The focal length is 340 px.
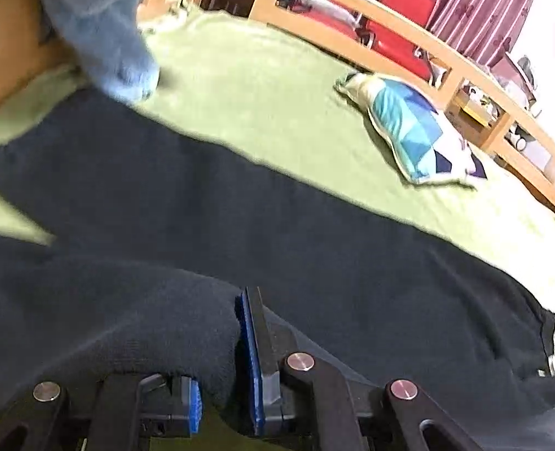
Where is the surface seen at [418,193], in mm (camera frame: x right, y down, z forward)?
(277, -59, 616)

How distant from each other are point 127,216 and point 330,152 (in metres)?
0.38

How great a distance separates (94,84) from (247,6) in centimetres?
144.1

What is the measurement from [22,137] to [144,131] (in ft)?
0.50

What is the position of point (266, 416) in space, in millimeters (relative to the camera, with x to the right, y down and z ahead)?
(-1, 40, 63)

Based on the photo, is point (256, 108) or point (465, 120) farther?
point (465, 120)

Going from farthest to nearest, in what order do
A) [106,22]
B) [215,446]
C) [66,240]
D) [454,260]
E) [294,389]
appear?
[454,260]
[106,22]
[66,240]
[215,446]
[294,389]

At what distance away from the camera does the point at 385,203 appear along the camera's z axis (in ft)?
1.76

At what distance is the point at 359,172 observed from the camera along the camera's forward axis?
56.4 centimetres

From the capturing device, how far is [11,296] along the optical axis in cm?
17.2

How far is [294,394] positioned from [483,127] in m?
2.04

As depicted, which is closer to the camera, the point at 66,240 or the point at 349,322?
the point at 66,240

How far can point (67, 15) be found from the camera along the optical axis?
312 mm

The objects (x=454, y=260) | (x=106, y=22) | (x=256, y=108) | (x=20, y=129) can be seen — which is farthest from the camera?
(x=256, y=108)

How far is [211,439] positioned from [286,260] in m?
0.20

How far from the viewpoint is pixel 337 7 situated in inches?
60.85

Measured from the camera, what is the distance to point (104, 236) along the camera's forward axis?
0.28 metres

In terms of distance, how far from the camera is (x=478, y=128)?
162.6 centimetres

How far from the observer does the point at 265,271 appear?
0.34 metres

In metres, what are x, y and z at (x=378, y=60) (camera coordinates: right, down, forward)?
(0.330, -0.500, 0.934)

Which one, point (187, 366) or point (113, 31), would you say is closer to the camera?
point (187, 366)

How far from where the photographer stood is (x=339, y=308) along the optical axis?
0.34m

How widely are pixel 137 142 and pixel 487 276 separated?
0.57m
